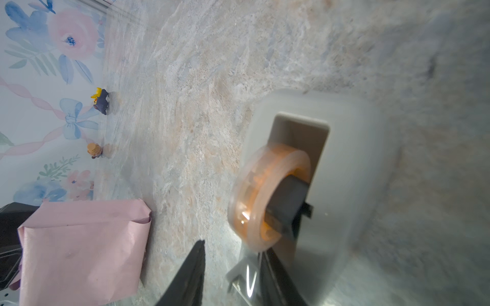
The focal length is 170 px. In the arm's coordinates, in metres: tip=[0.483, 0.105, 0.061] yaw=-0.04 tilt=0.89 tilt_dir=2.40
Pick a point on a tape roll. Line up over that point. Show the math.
Tape roll: at (278, 161)
Spot straight below the gripper: (273, 227)
Error right in the image: about 0.034 m
Error up in the image: about 0.045 m
Image right, in the arm's axes = (cos(yaw), sin(yaw)) = (cos(-0.04), sin(-0.04)) = (0.999, -0.040)
Image up, in the arm's axes = (-sin(yaw), cos(yaw)) = (0.040, 0.999)
Move = error right * image right + error up * image up = 0.034 * (0.999, -0.040) + 0.045 * (0.040, 0.999) = (0.036, 0.044) m
Target = tip + move = (0.483, 0.105) + (0.036, 0.044) = (0.519, 0.149) m
Distance to move = sqrt(0.036^2 + 0.044^2) = 0.057 m
Lined up to begin with (within 0.02 m)? 0.057 >= 0.02, so no
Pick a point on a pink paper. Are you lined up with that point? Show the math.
Pink paper: at (84, 239)
Spot straight below the gripper: (273, 227)
Error right in the image: about -0.240 m
Error up in the image: about -0.051 m
Image right, in the arm's axes = (cos(yaw), sin(yaw)) = (cos(-0.04), sin(-0.04)) = (0.999, -0.040)
Image up, in the arm's axes = (-sin(yaw), cos(yaw)) = (0.040, 0.999)
Move = error right * image right + error up * image up = -0.240 * (0.999, -0.040) + (-0.051) * (0.040, 0.999) = (-0.242, -0.041) m
Target = tip + move = (0.483, 0.105) + (-0.242, -0.041) = (0.241, 0.064) m
Distance to move = sqrt((-0.242)^2 + (-0.041)^2) = 0.245 m
Lined up (within 0.02 m)? 0.245 >= 0.02, so no
